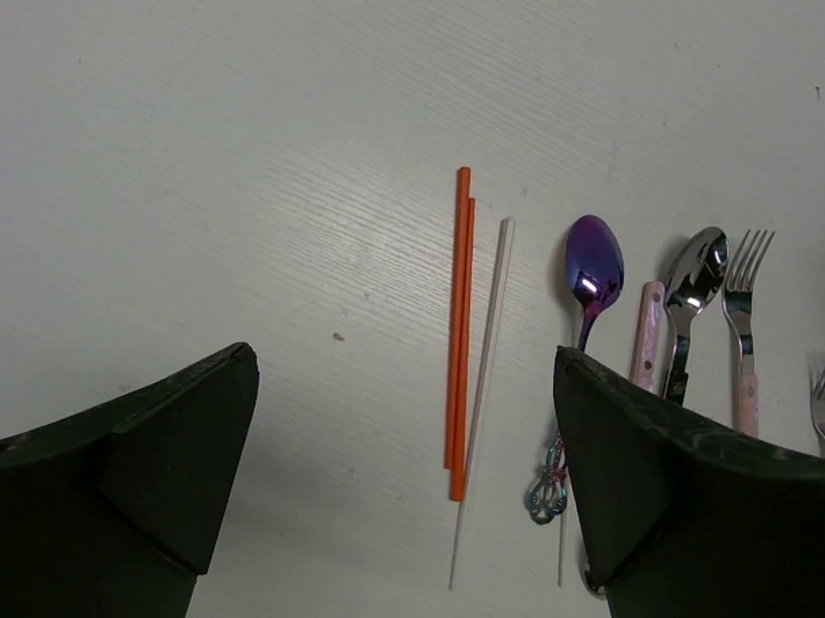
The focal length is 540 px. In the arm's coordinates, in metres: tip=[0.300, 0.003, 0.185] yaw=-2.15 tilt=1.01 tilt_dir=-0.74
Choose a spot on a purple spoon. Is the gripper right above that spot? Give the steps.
Purple spoon: pixel (593, 262)
Spot straight below the gripper: (342, 356)
Error right in the image ~ 0.153 m
Error up in the image ~ 0.058 m
Image right, in the arm's axes = (cos(yaw), sin(yaw)) = (cos(-2.15), sin(-2.15)) = (-0.547, -0.837)
Image up, in the arm's axes = (-sin(yaw), cos(yaw)) = (0.837, -0.547)
Move = error right * image right + error up * image up = 0.153 * (-0.547, -0.837) + 0.058 * (0.837, -0.547) = (-0.035, -0.160) m
Target = tip + move = (0.300, 0.003) + (-0.035, -0.160) = (0.265, -0.157) m
Distance to move = sqrt((-0.035)**2 + (-0.160)**2) = 0.164 m
Lined up (within 0.02 m)? 0.164 >= 0.02, so no
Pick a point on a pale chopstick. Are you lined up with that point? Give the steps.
Pale chopstick: pixel (484, 389)
Spot straight below the gripper: (342, 356)
Error right in the image ~ 0.087 m
Error up in the image ~ -0.020 m
Image right, in the arm's axes = (cos(yaw), sin(yaw)) = (cos(-2.15), sin(-2.15)) = (-0.547, -0.837)
Image up, in the arm's axes = (-sin(yaw), cos(yaw)) = (0.837, -0.547)
Move = error right * image right + error up * image up = 0.087 * (-0.547, -0.837) + (-0.020) * (0.837, -0.547) = (-0.064, -0.062) m
Target = tip + move = (0.300, 0.003) + (-0.064, -0.062) = (0.236, -0.059) m
Distance to move = sqrt((-0.064)**2 + (-0.062)**2) = 0.089 m
Lined up (within 0.02 m)? 0.089 >= 0.02, so no
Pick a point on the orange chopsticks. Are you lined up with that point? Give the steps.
Orange chopsticks: pixel (462, 333)
Spot straight below the gripper: (342, 356)
Error right in the image ~ 0.073 m
Error up in the image ~ 0.014 m
Image right, in the arm's axes = (cos(yaw), sin(yaw)) = (cos(-2.15), sin(-2.15)) = (-0.547, -0.837)
Image up, in the arm's axes = (-sin(yaw), cos(yaw)) = (0.837, -0.547)
Move = error right * image right + error up * image up = 0.073 * (-0.547, -0.837) + 0.014 * (0.837, -0.547) = (-0.028, -0.069) m
Target = tip + move = (0.300, 0.003) + (-0.028, -0.069) = (0.272, -0.066) m
Distance to move = sqrt((-0.028)**2 + (-0.069)**2) = 0.074 m
Lined up (within 0.02 m)? 0.074 >= 0.02, so no
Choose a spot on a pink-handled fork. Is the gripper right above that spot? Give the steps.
Pink-handled fork: pixel (742, 323)
Spot straight below the gripper: (342, 356)
Error right in the image ~ 0.278 m
Error up in the image ~ 0.022 m
Image right, in the arm's axes = (cos(yaw), sin(yaw)) = (cos(-2.15), sin(-2.15)) = (-0.547, -0.837)
Image up, in the arm's axes = (-sin(yaw), cos(yaw)) = (0.837, -0.547)
Move = error right * image right + error up * image up = 0.278 * (-0.547, -0.837) + 0.022 * (0.837, -0.547) = (-0.134, -0.245) m
Target = tip + move = (0.300, 0.003) + (-0.134, -0.245) = (0.166, -0.242) m
Distance to move = sqrt((-0.134)**2 + (-0.245)**2) = 0.279 m
Lined up (within 0.02 m)? 0.279 >= 0.02, so no
